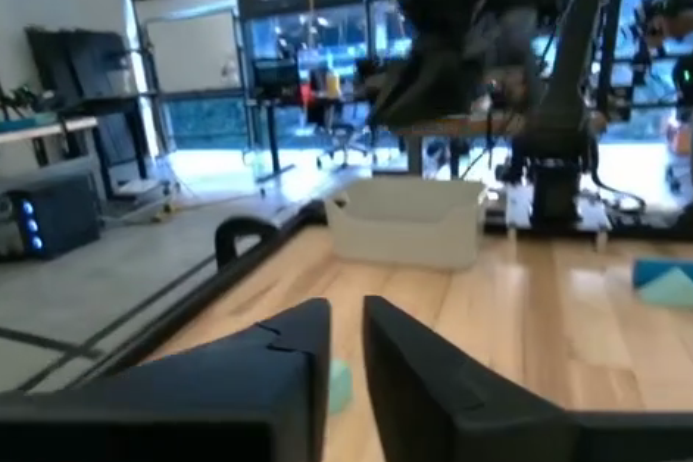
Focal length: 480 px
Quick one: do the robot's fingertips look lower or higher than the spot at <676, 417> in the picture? higher
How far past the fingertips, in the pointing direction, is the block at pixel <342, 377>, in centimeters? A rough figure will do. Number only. 20
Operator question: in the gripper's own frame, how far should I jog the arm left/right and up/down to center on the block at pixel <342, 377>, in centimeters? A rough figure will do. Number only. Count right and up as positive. 2, -16
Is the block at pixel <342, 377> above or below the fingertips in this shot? below
